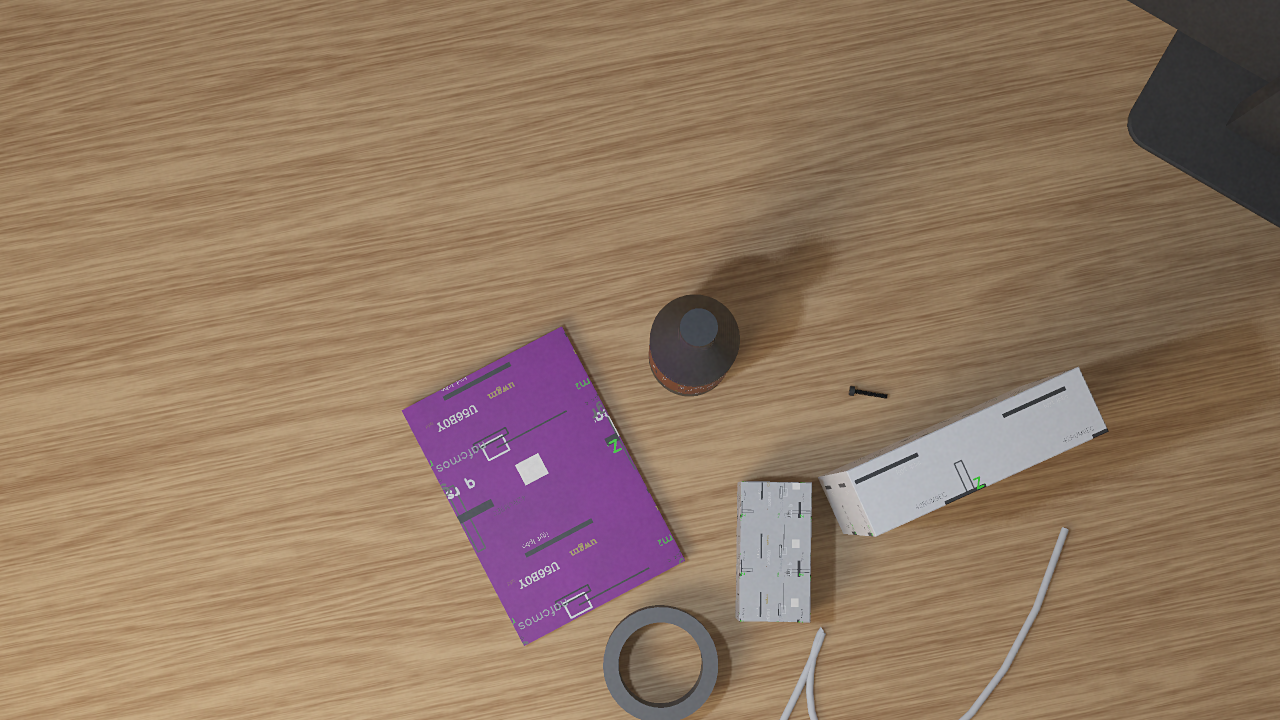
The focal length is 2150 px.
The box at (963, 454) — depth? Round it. ~172 centimeters.
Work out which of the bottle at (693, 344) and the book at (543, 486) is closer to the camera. The bottle.
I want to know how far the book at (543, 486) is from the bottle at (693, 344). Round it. ~33 centimeters.
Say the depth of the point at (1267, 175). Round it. ~200 centimeters.
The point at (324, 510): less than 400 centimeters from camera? Yes.
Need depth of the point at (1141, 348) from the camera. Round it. ~199 centimeters.
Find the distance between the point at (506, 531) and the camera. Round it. ~196 centimeters.
